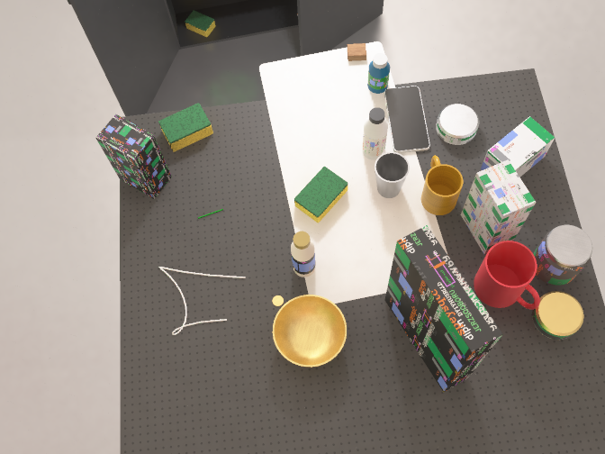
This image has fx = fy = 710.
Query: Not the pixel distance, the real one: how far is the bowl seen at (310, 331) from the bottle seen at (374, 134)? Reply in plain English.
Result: Best guess: 1.3 feet.
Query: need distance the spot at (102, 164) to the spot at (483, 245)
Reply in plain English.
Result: Looks like 4.9 feet.
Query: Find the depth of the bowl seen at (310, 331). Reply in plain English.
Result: Around 4.4 feet.
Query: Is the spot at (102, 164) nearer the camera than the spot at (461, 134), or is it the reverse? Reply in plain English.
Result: It looks like the spot at (461, 134) is nearer.
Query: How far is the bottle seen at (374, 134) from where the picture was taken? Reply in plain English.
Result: 4.6 feet, roughly.
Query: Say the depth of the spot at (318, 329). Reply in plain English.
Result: Roughly 4.4 feet.
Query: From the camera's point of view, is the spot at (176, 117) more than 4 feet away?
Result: yes
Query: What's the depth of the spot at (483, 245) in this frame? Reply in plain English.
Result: Around 4.5 feet.
